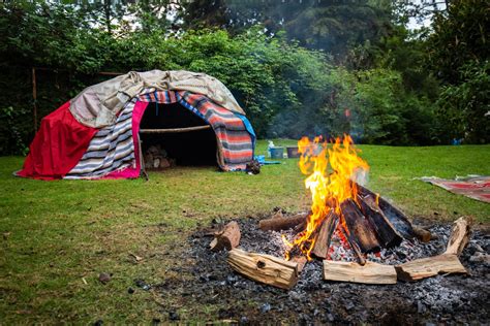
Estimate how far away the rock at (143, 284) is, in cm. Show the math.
Edge pixels: (134, 280), (150, 288)
Actual size ≈ 13.1 cm
Size in the image = √((150 - 134)² + (288 - 280)²) = 18 px
Focal length ≈ 370 px
Depth = focal length × actual size / size in the image = 370 × 13.1 / 18 = 269.3 cm
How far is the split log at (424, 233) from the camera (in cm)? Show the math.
Edge pixels: (413, 227), (432, 237)
Actual size ≈ 19.6 cm
Size in the image = √((432 - 413)² + (237 - 227)²) = 21 px
Depth = focal length × actual size / size in the image = 370 × 19.6 / 21 = 345.3 cm
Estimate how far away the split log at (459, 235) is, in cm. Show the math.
Edge pixels: (465, 216), (453, 254)
Actual size ≈ 33.4 cm
Size in the image = √((465 - 453)² + (254 - 216)²) = 40 px
Depth = focal length × actual size / size in the image = 370 × 33.4 / 40 = 308.9 cm
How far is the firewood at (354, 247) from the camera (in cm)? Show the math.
Edge pixels: (338, 225), (365, 263)
Actual size ≈ 38.2 cm
Size in the image = √((365 - 338)² + (263 - 225)²) = 47 px
Depth = focal length × actual size / size in the image = 370 × 38.2 / 47 = 300.7 cm
